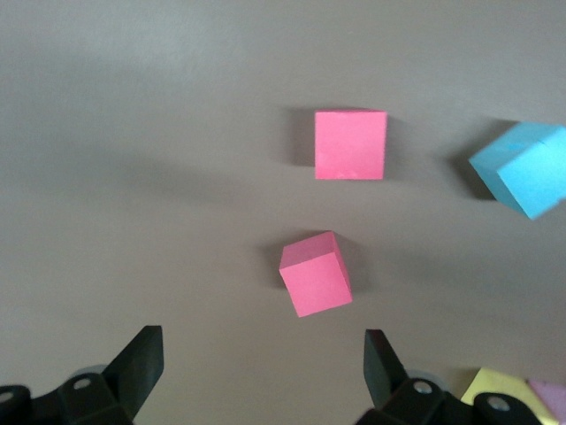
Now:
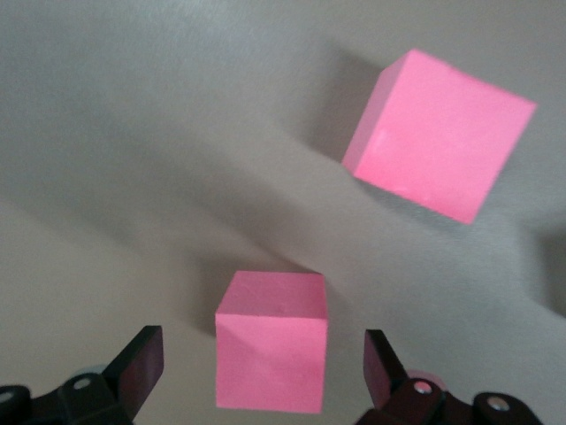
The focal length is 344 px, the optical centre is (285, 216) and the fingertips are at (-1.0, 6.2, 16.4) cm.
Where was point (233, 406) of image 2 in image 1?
[308, 313]
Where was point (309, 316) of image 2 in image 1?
[325, 253]
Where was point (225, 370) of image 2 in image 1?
[296, 296]
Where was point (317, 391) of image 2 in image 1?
[346, 291]
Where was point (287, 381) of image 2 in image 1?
[328, 290]
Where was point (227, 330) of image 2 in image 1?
[288, 276]
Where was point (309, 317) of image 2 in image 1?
[325, 254]
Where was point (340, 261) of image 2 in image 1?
[338, 219]
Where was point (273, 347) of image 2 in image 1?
[314, 276]
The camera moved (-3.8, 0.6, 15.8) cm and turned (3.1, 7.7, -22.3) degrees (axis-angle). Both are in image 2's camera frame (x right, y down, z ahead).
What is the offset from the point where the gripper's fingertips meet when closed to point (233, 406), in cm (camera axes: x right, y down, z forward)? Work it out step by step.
In image 1: (308, 313)
Lens distortion: small
Corrected for the turn = (308, 313) rotated by (-3.1, -7.7, 22.3) degrees = (220, 326)
Parallax in y = 326 - 406 = -80 px
Pixels from centre = 326 - 216 = 110 px
Depth = (focal length * move down - pixels from centre * move ahead) / parallax = (344 * 0.6 - 110 * 15.8) / (-80) = (206.4 - 1738) / (-80) = -1531.6 / (-80) = 19.1 cm
Right of the camera: about -3.0 cm
Down from the camera: about 10.7 cm
Offset = (right, down, depth) - fingertips = (-3.0, 10.7, 19.1) - (-1.0, 6.2, 16.4) = (-2.0, 4.5, 2.7) cm
Is that point where the fingertips would close? no
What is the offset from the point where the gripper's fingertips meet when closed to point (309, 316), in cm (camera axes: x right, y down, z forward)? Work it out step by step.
In image 1: (325, 253)
Lens distortion: small
Corrected for the turn = (325, 253) rotated by (-3.1, -7.7, 22.3) degrees = (259, 275)
Parallax in x = 259 - 309 = -50 px
Pixels from centre = 259 - 285 = -26 px
Depth = (focal length * move right - pixels from centre * move ahead) / parallax = (344 * (-3.8) - (-26) * 15.8) / (-50) = (-1307.2 - (-410.8)) / (-50) = -896.4 / (-50) = 17.9 cm
Right of the camera = (x - centre x) * depth / focal length = (309 - 285) * 17.9 / 344 = 1.2 cm
Down from the camera = (y - centre y) * depth / focal length = (316 - 216) * 17.9 / 344 = 5.2 cm
Offset = (right, down, depth) - fingertips = (1.2, 5.2, 17.9) - (-1.0, 6.2, 16.4) = (2.2, -1.0, 1.5) cm
Is that point where the fingertips would close? no
